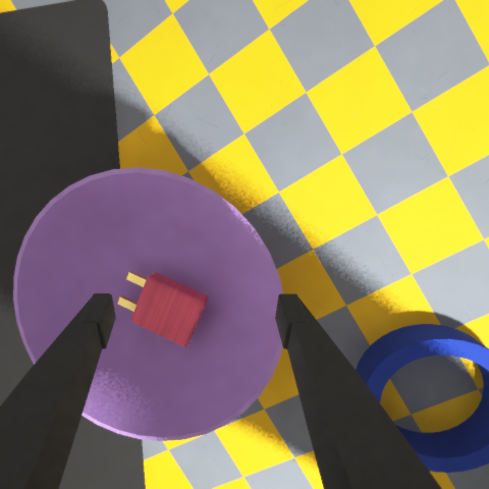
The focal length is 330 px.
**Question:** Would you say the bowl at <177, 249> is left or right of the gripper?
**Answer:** left

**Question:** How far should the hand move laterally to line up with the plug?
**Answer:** left: 2.4cm

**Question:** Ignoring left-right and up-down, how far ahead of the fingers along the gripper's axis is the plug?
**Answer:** 7.7cm

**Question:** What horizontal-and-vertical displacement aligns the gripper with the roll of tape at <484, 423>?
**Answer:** right: 19.9cm, down: 12.9cm

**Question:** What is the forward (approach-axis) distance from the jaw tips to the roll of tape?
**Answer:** 2.5cm

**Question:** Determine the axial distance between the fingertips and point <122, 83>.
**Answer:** 16.6cm

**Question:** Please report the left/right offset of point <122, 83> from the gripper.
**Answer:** left: 5.7cm

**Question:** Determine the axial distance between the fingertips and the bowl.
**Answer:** 11.0cm

